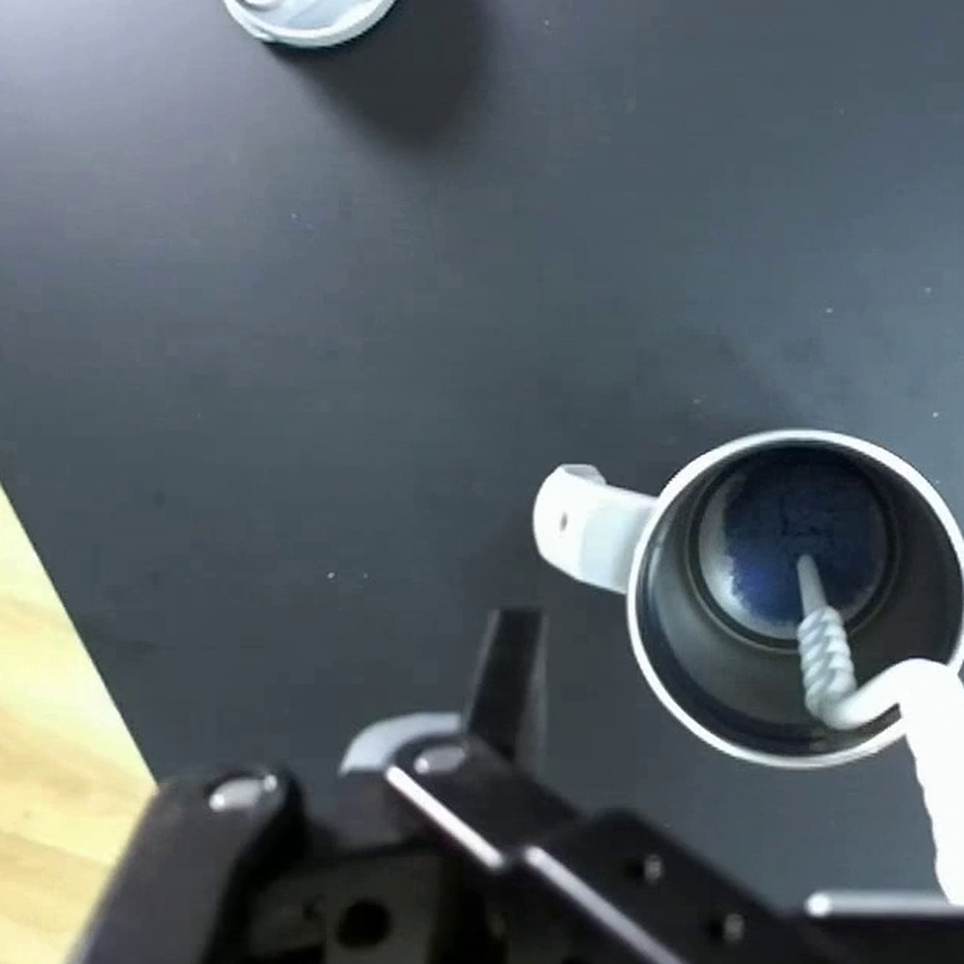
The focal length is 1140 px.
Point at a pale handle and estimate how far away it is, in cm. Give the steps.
Pixel: (591, 517)
Edges: (571, 574), (603, 478)
Size in the image = √((603 - 571)² + (574 - 478)²) = 101 px
Physical size ≈ 2.8 cm
Distance from the camera = focal length × physical size / size in the image = 1140 × 2.8 / 101 = 31.6 cm
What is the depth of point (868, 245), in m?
0.502
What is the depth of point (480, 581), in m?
0.531
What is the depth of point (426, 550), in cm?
53.3
